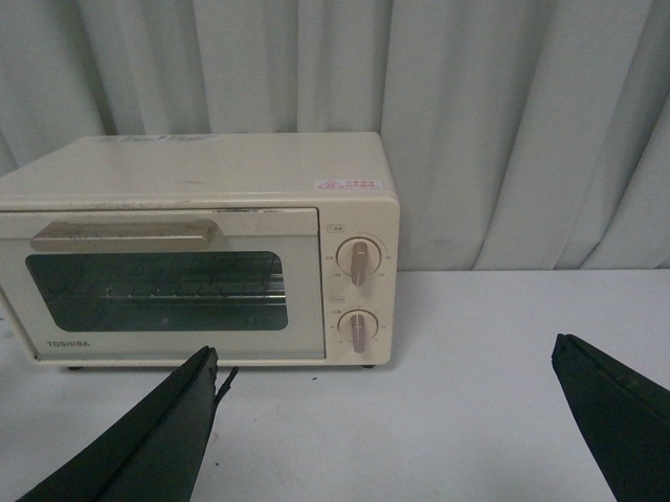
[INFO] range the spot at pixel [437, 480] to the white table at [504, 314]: 10.0 inches
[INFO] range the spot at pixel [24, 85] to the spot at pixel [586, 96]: 24.2 inches
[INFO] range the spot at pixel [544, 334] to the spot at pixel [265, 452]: 13.7 inches
